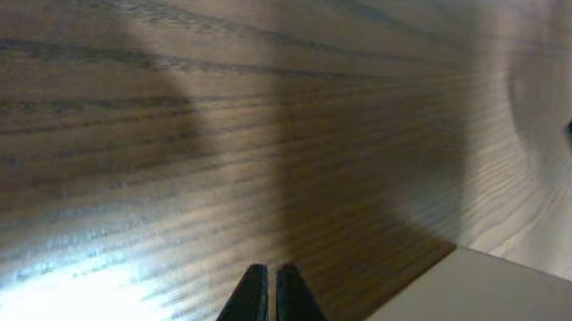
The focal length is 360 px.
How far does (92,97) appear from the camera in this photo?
9.6 cm

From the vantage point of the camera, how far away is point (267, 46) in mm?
133

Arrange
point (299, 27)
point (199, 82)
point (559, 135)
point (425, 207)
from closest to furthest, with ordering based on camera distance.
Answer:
point (199, 82) → point (299, 27) → point (425, 207) → point (559, 135)

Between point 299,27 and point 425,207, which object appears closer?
point 299,27

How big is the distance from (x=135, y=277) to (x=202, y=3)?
0.296ft

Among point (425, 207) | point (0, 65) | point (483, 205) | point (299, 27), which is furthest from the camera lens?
point (483, 205)

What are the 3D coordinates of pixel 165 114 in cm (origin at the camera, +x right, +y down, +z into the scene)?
(-3.8, -1.5, 11.0)

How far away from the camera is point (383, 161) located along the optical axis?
195mm

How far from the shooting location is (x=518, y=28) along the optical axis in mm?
297

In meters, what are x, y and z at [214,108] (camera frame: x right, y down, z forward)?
(-0.024, -0.018, 0.122)

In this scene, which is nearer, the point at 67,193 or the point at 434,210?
the point at 67,193

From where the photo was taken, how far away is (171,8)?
106mm

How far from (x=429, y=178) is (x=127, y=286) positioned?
188 mm

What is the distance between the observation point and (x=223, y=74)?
12.2 cm

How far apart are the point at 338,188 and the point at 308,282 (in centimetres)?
4.7

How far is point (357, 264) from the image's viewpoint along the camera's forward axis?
7.63 inches

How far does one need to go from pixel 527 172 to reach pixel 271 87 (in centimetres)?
34.9

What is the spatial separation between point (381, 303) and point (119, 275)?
6.35 inches

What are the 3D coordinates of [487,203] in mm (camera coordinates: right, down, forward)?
(171, 36, 311)

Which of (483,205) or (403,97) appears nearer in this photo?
(403,97)

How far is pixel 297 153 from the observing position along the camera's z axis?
5.96 inches

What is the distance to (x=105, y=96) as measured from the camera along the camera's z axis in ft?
0.321

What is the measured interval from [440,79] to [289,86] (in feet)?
0.408
